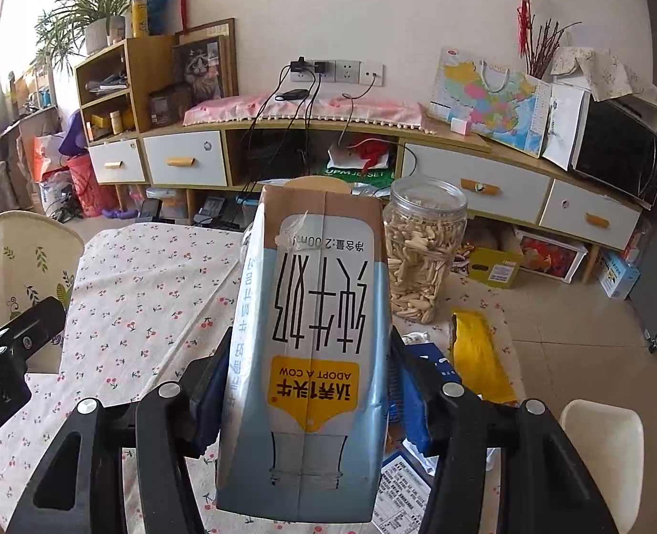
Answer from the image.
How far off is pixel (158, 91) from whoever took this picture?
86.7 cm
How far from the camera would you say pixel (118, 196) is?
113.1 cm
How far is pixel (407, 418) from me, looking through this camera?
8.1 cm
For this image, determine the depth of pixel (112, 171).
99.4 cm
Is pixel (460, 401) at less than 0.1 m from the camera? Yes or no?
yes
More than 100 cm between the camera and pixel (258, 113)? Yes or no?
no
